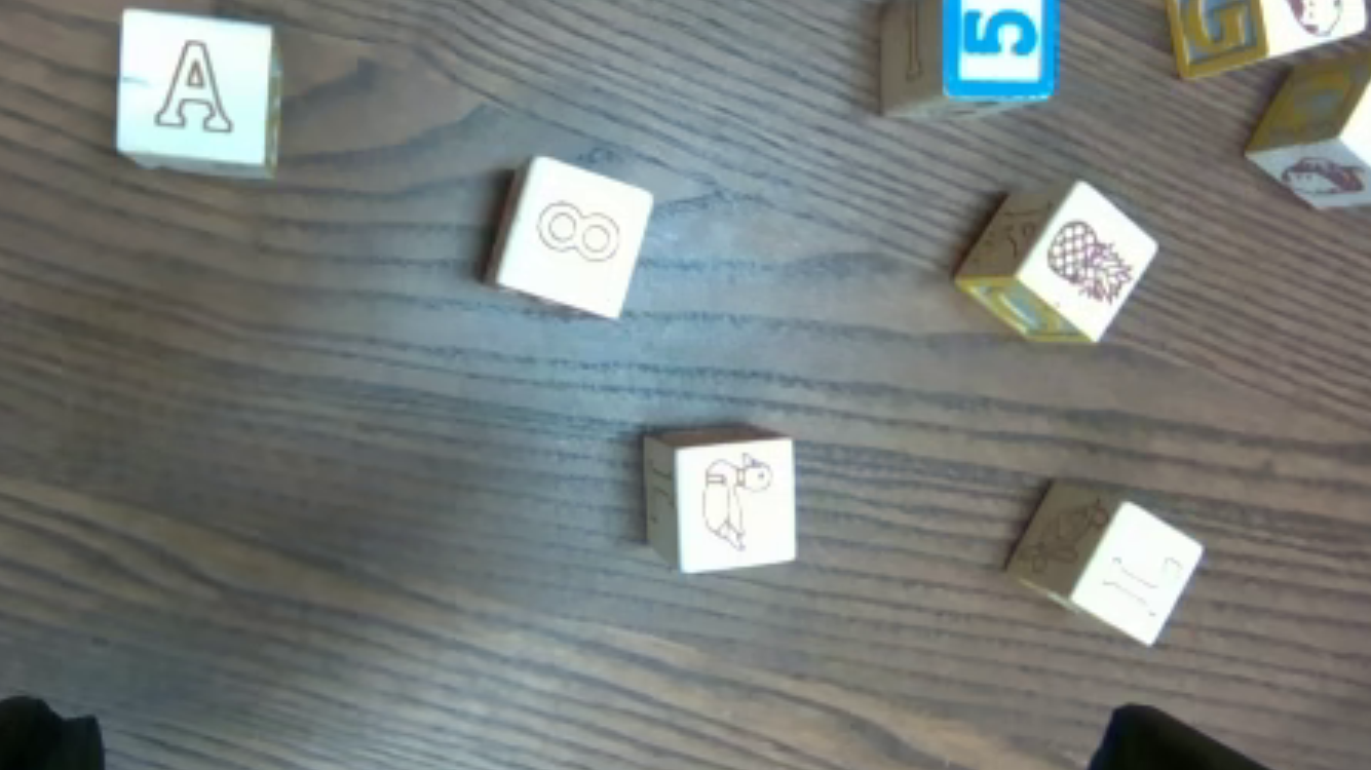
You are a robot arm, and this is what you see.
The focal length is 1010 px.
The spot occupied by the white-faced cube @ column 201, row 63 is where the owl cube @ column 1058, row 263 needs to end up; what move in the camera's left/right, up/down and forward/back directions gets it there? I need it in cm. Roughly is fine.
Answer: left by 20 centimetres, then up by 4 centimetres, then back by 4 centimetres
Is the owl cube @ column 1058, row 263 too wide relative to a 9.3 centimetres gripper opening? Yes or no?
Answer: no
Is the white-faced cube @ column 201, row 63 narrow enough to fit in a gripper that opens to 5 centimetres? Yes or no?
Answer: yes
